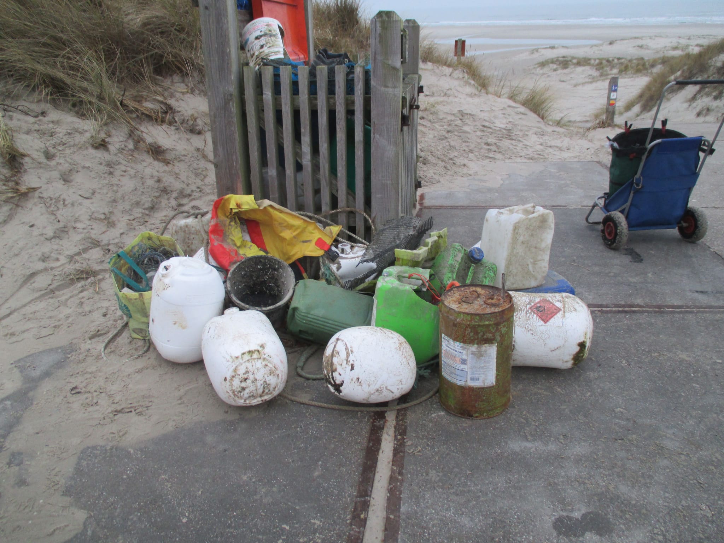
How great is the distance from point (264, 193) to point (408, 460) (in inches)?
105

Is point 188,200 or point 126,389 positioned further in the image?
point 188,200

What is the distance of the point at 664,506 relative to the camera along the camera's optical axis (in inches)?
80.0

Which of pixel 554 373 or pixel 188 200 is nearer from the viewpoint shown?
pixel 554 373

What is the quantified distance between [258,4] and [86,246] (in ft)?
8.90

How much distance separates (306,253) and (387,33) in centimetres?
166

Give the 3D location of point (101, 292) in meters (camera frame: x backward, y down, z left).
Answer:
(-3.80, 0.16, 1.95)

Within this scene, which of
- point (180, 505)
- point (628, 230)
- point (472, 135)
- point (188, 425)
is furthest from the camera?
point (472, 135)

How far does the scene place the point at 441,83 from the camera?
35.3 ft

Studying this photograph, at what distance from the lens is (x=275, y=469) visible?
2.29m

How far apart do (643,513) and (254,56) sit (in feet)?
13.0

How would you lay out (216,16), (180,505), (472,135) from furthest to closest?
(472,135) > (216,16) > (180,505)

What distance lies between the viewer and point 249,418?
260cm

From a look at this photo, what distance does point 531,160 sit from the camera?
8273 millimetres

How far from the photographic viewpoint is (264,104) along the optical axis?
393 centimetres

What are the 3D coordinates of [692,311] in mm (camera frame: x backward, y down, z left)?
(-3461, 274, -2255)

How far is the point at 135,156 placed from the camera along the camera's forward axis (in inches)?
201

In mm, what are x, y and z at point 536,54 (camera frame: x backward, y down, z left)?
(-34938, -14930, -12010)

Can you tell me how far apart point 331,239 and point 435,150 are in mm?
4786

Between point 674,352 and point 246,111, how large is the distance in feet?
11.3

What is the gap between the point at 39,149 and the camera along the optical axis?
4.61 m

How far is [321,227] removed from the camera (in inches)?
154
